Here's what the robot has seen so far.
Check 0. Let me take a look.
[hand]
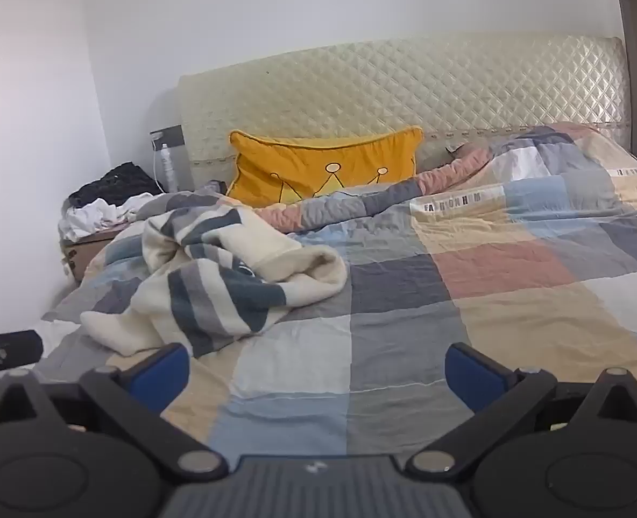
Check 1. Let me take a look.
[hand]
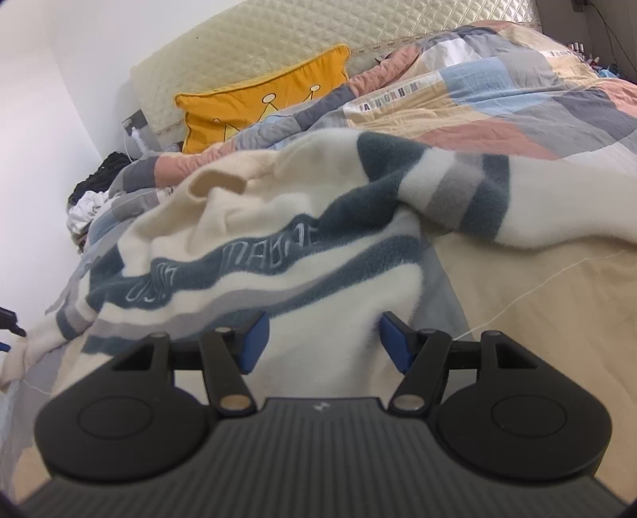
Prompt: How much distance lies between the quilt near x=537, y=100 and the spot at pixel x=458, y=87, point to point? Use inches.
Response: ~7.4 inches.

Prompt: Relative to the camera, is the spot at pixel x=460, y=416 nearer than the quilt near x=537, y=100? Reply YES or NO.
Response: YES.

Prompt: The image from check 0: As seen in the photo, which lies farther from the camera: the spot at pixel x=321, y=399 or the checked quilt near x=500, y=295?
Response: The checked quilt near x=500, y=295.

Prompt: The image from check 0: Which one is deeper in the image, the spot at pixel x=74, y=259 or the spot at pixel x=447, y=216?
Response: The spot at pixel x=74, y=259.

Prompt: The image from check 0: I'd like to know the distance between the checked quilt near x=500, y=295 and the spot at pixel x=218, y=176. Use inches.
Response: ~47.8 inches.

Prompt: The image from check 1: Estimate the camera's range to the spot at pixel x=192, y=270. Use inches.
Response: ~12.6 inches.

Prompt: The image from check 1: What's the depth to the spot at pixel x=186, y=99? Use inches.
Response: ~36.6 inches.

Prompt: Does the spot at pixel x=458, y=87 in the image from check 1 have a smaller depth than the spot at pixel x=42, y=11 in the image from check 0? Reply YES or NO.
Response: YES.

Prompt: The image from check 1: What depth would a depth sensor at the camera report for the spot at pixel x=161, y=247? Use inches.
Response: ~16.4 inches.

